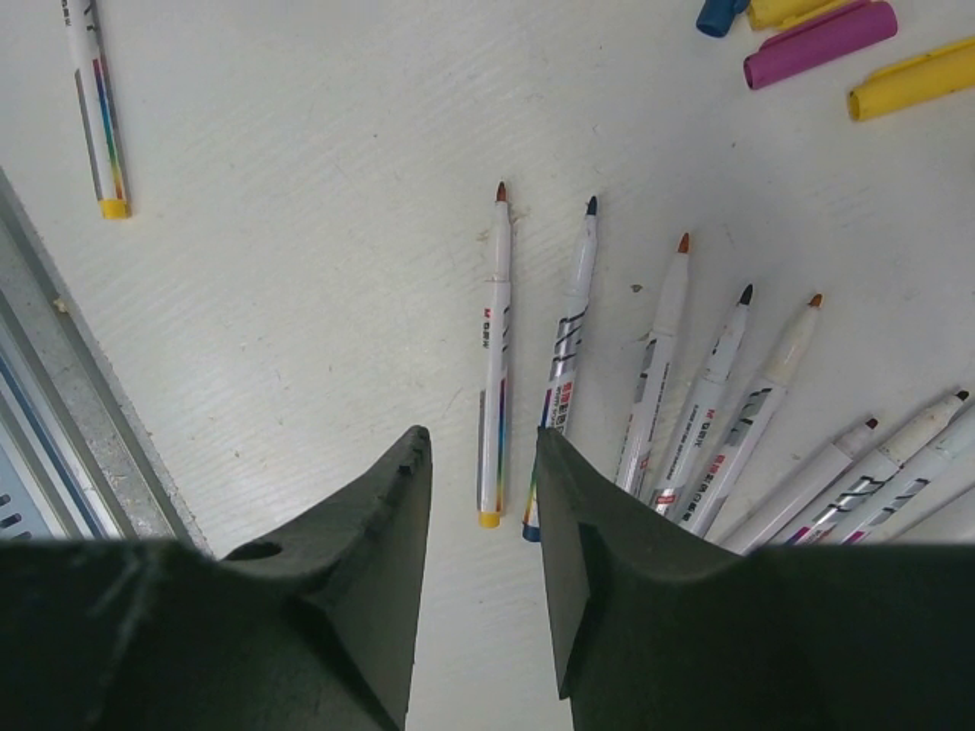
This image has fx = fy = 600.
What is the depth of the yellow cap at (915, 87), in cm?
19.6
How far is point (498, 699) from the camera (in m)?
0.267
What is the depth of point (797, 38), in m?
0.184
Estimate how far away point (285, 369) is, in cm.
25.6
